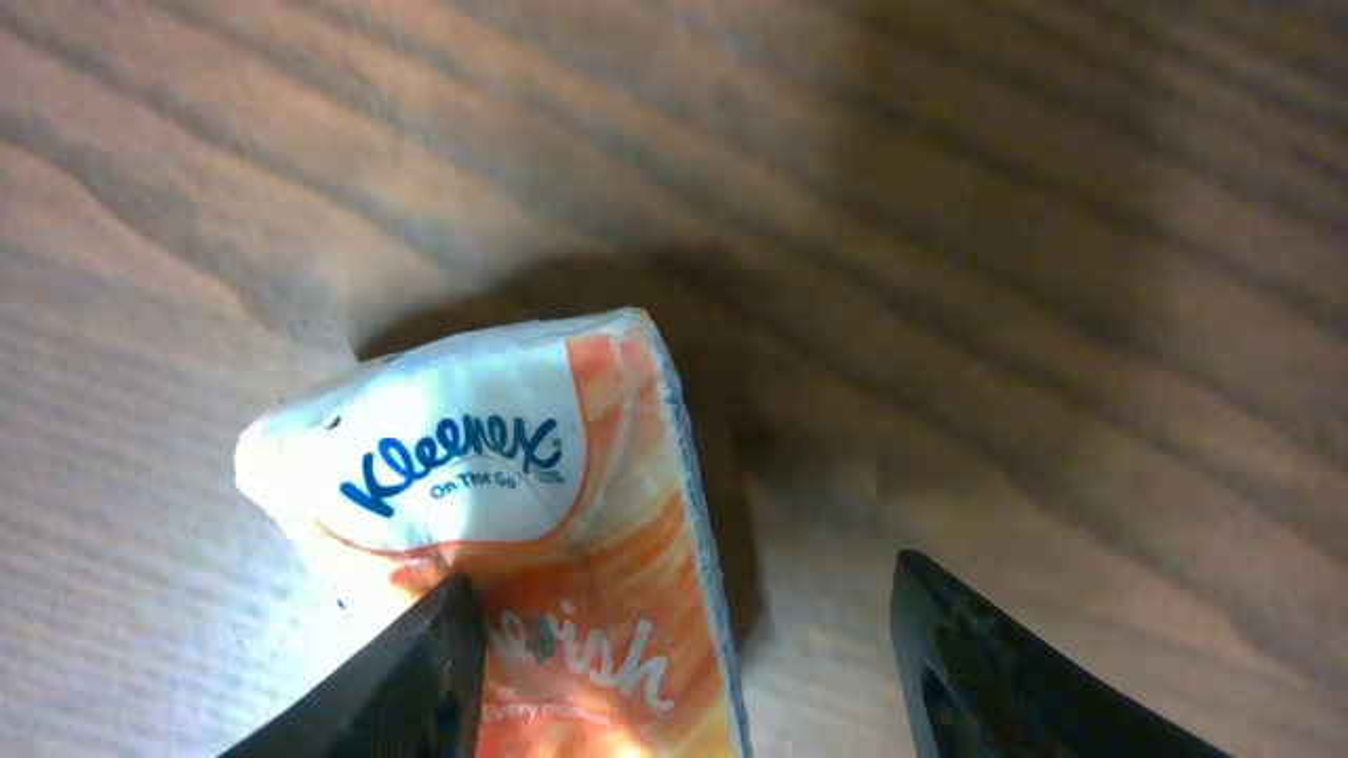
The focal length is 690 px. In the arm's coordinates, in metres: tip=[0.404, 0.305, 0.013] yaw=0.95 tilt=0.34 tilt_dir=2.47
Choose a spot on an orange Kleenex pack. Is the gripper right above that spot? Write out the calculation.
Orange Kleenex pack: pixel (508, 485)
Spot straight below the gripper: (666, 626)
Gap right in the picture: about -0.021 m
Gap up in the picture: about 0.021 m
Picture right, in the arm's axes = (cos(yaw), sin(yaw)) = (cos(0.95), sin(0.95)) = (0.582, 0.813)
Picture up, in the arm's axes = (-sin(yaw), cos(yaw)) = (-0.813, 0.582)
Move = gap right * picture right + gap up * picture up = -0.021 * (0.582, 0.813) + 0.021 * (-0.813, 0.582) = (-0.029, -0.005) m
New position = tip + move = (0.404, 0.305) + (-0.029, -0.005) = (0.375, 0.300) m
Distance to move = sqrt((-0.029)^2 + (-0.005)^2) = 0.029 m
Lined up (within 0.02 m)? 0.029 >= 0.02, so no
